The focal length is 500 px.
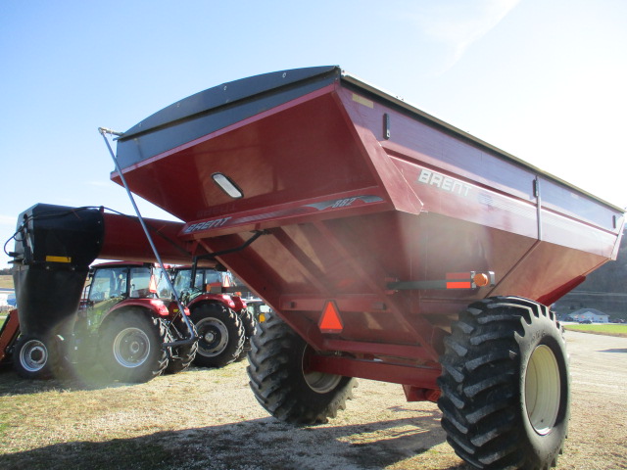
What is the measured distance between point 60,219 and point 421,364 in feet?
12.3

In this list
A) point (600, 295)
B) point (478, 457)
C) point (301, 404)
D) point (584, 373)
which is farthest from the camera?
point (600, 295)

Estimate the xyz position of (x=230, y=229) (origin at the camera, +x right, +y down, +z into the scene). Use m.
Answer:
(-0.60, -0.04, 3.59)

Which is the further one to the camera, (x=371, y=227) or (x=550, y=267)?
(x=550, y=267)

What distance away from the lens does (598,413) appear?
5176 millimetres

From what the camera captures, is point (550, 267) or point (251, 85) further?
point (550, 267)

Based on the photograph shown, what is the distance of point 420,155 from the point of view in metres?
3.06

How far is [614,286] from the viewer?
72.6 metres

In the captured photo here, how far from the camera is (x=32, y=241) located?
5090 mm

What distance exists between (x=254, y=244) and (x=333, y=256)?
68cm

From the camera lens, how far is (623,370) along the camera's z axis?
30.1 ft

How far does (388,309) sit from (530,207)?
1.57m

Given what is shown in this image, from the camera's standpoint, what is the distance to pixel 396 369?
3900 mm

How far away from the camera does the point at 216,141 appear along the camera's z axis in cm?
319

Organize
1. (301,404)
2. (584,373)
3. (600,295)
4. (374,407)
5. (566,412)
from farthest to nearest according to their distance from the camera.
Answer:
(600,295), (584,373), (374,407), (301,404), (566,412)

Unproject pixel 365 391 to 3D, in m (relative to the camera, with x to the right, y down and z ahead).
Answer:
(0.66, 1.97, 6.25)

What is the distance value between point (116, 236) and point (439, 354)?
9.51 ft

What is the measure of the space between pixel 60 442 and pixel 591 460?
160 inches

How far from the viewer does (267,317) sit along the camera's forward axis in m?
4.73

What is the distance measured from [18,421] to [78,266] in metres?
1.54

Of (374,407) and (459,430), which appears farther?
(374,407)

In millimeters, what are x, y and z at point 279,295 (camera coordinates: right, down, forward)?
(-294, 524, 4320)

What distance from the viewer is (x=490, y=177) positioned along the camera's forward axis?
3.66m
